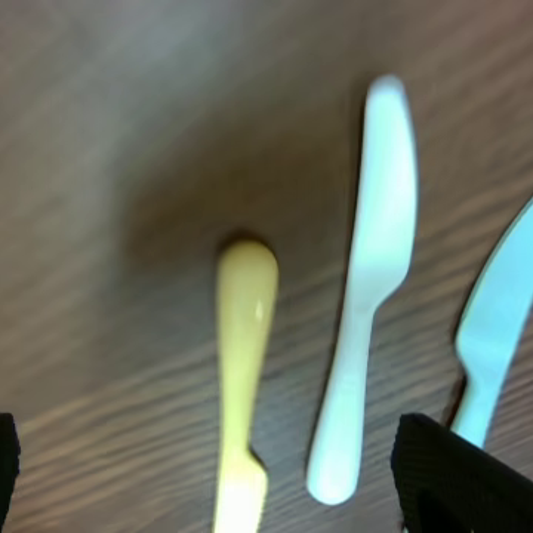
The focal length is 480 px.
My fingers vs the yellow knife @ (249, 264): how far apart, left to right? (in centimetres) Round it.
2 right
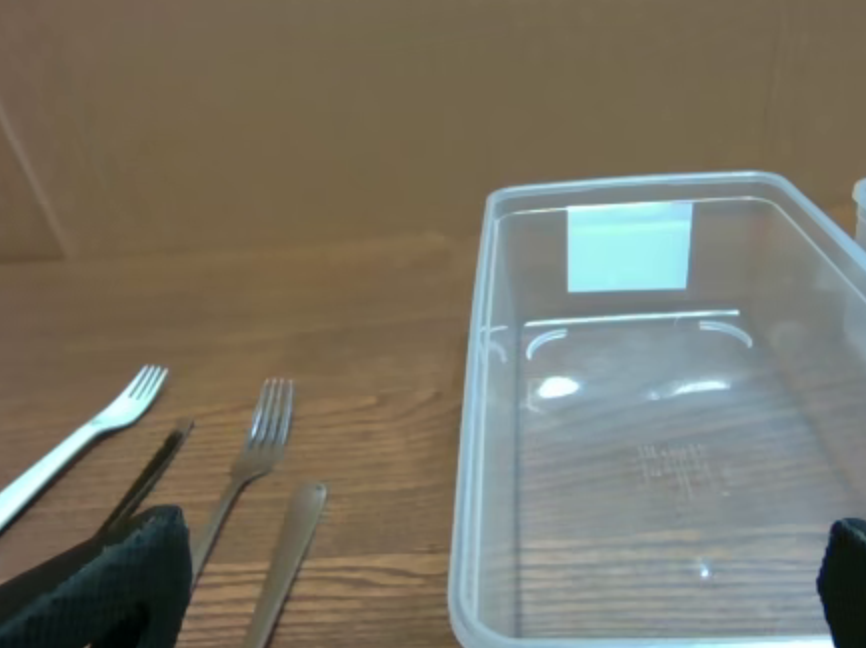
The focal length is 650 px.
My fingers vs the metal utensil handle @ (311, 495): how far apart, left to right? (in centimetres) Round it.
10 left
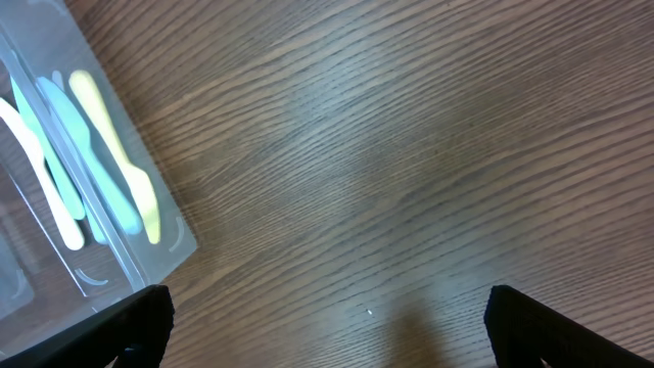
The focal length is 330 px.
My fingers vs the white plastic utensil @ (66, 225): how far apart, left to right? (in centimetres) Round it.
27 left
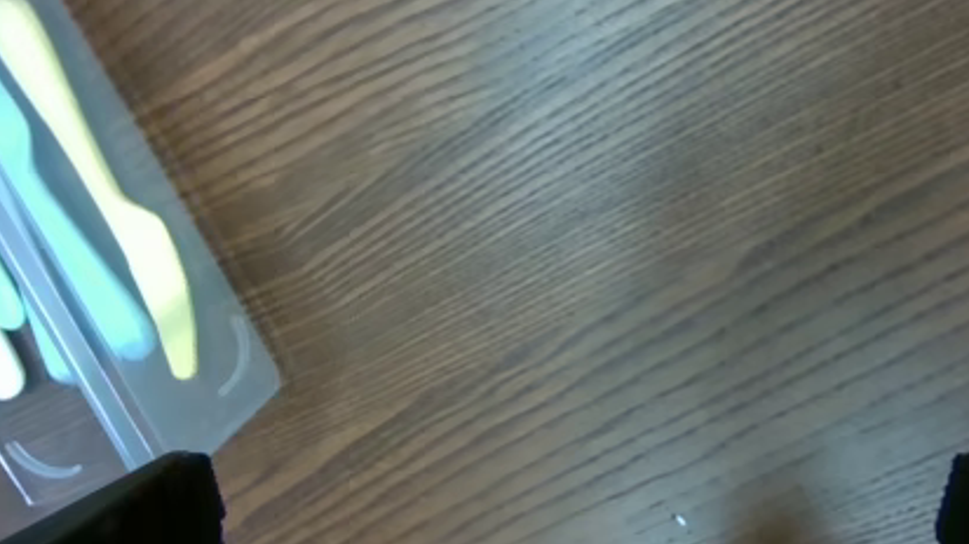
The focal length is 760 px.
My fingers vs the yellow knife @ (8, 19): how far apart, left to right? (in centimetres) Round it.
23 left
